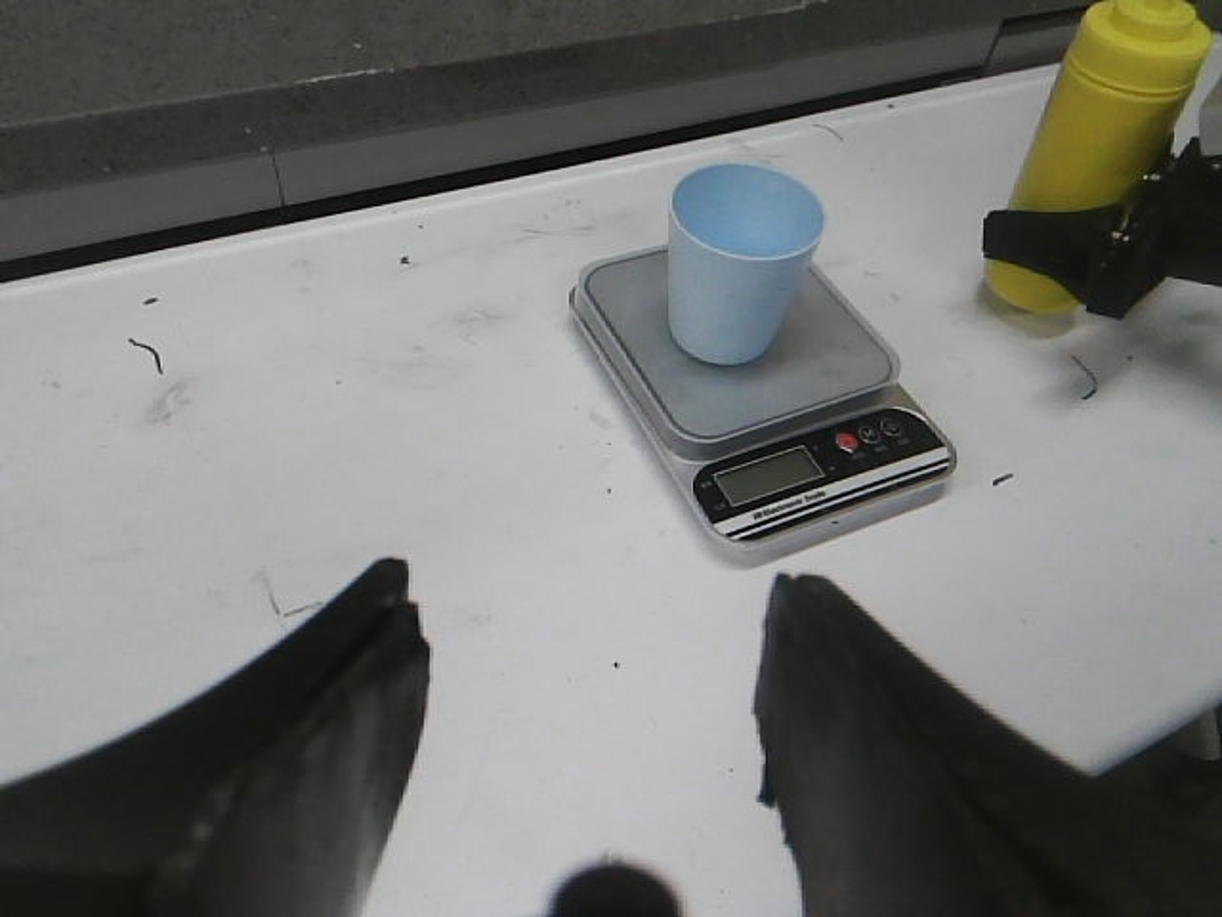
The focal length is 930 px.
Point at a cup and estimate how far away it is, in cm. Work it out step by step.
Position in the image: (745, 220)
Edge pixels: (746, 165), (746, 362)
Size in the image = 362 - 165 = 197 px
Actual size ≈ 9.9 cm
Depth = focal length * actual size / size in the image = 930 * 9.9 / 197 = 46.7 cm
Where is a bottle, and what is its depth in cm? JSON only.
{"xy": [1135, 56], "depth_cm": 45.2}
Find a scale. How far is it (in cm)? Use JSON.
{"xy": [795, 447], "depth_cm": 48.1}
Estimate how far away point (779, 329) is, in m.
0.52
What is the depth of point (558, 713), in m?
0.40
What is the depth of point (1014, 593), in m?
0.46
